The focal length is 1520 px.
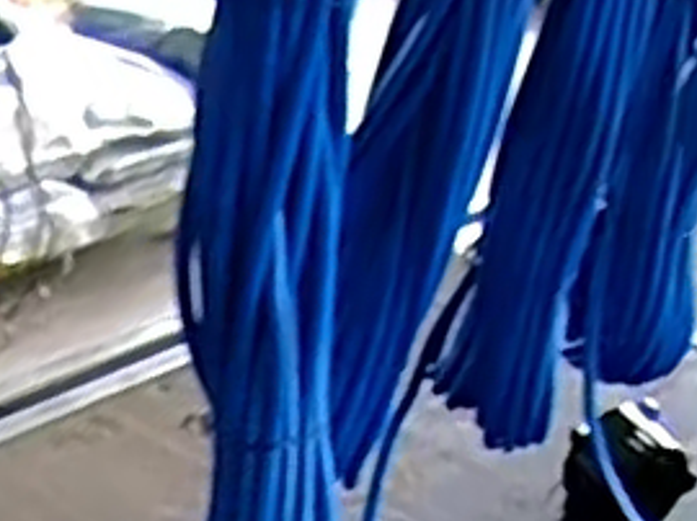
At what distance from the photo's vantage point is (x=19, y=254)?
289.3 cm

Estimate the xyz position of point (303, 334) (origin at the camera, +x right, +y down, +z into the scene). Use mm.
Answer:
(-16, 26, 547)

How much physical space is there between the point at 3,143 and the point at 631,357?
222.5 cm

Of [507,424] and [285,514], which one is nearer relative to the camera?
[285,514]

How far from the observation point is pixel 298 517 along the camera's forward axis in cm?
56.1

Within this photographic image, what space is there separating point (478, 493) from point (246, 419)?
0.752 m

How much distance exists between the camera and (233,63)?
504 mm

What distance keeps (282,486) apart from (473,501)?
0.735m

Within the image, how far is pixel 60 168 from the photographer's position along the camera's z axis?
289.0cm

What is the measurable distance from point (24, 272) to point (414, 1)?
2.459 metres

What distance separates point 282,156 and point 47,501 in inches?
31.43

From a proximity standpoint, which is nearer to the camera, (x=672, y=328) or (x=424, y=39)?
(x=424, y=39)

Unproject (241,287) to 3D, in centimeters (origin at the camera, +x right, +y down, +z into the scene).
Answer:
(-3.8, 1.0, 54.0)

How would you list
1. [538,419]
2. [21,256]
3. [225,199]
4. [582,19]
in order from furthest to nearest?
[21,256], [538,419], [582,19], [225,199]

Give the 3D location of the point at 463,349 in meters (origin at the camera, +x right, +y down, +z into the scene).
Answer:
(0.055, 0.043, 0.735)

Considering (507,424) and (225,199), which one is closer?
(225,199)

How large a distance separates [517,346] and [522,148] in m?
0.095

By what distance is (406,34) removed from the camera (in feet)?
1.872

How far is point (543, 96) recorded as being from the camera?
26.05 inches

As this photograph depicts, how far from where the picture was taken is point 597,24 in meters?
0.616

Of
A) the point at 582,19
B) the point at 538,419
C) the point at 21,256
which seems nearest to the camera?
the point at 582,19

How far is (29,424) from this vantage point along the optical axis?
133.2cm

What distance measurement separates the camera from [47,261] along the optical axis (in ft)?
9.649
